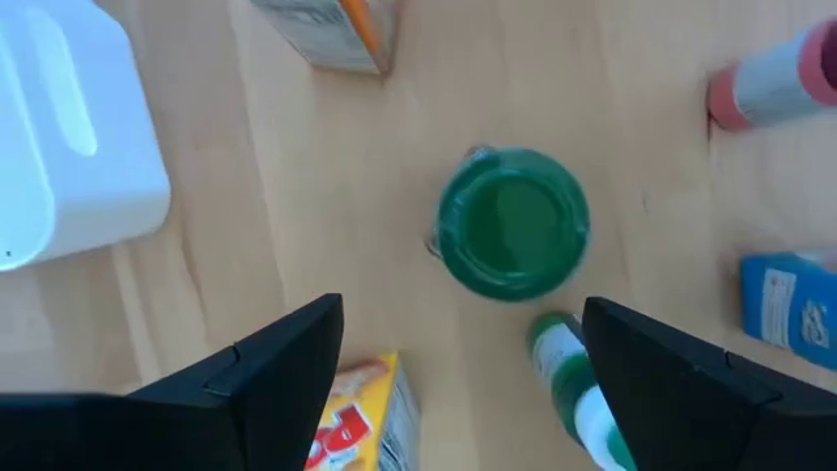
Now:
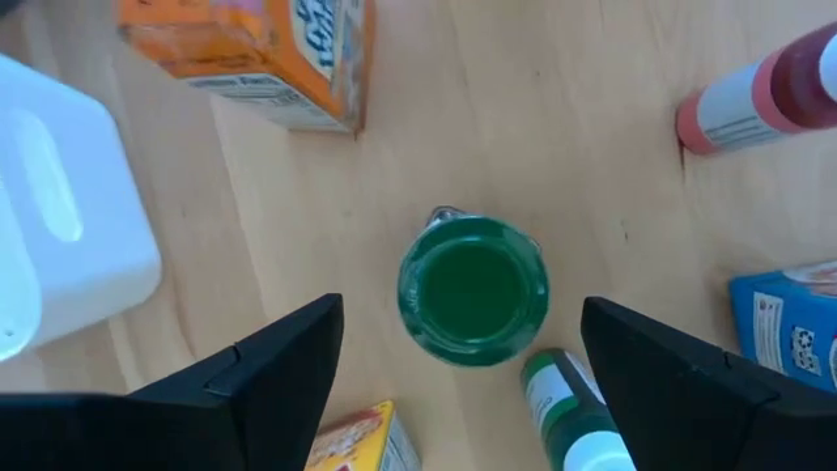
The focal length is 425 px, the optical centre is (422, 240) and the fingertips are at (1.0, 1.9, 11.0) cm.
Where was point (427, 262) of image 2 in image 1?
[470, 192]
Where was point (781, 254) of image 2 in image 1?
[795, 235]
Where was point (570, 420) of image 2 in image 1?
[582, 374]
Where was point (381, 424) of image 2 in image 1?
[387, 372]
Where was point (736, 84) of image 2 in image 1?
[776, 55]
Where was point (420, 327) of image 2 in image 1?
[458, 258]
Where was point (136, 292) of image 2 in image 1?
[143, 221]
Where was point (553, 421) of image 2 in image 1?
[566, 376]
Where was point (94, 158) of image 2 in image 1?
[110, 77]
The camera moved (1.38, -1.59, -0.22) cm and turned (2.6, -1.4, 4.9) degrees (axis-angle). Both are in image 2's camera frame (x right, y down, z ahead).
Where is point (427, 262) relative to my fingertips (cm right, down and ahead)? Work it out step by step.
Same point in image 1: (470, 192)
Lens distortion: small
Without the rotation = (470, 192) rotated by (-2.6, 1.4, -4.9) degrees = (477, 207)
Shift in y = 207 − 262 = -55 px
Pixels from centre = 207 − 240 = -33 px
Depth = (focal length × move down − pixels from centre × move ahead) / shift = (425 × (-1.59) − (-33) × (-0.22)) / (-55) = (-675.75 − 7.26) / (-55) = -683.01 / (-55) = 12.4 cm
Right of the camera = (x − centre x) × depth / focal length = (427 − 422) × 12.4 / 425 = 0.1 cm
Down from the camera = (y − centre y) × depth / focal length = (262 − 240) × 12.4 / 425 = 0.6 cm
Offset = (right, down, depth) − fingertips = (0.1, 0.6, 12.4) − (1.0, 1.9, 11.0) = (-0.9, -1.3, 1.4) cm
Is that point where the fingertips would close? no
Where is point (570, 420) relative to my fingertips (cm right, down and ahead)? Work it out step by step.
Same point in image 1: (582, 374)
Lens distortion: small
Without the rotation = (582, 374) rotated by (-2.6, 1.4, -4.9) degrees = (608, 382)
Shift in x = 608 − 570 = 38 px
Pixels from centre = 608 − 422 = 186 px
Depth = (focal length × move right − pixels from centre × move ahead) / shift = (425 × 1.38 − 186 × (-0.22)) / 38 = (586.5 − (-40.92)) / 38 = 627.42 / 38 = 16.5 cm
Right of the camera = (x − centre x) × depth / focal length = (570 − 422) × 16.5 / 425 = 5.7 cm
Down from the camera = (y − centre y) × depth / focal length = (420 − 240) × 16.5 / 425 = 7.0 cm
Offset = (right, down, depth) − fingertips = (5.7, 7.0, 16.5) − (1.0, 1.9, 11.0) = (4.7, 5.1, 5.5) cm
Is that point where the fingertips would close? no
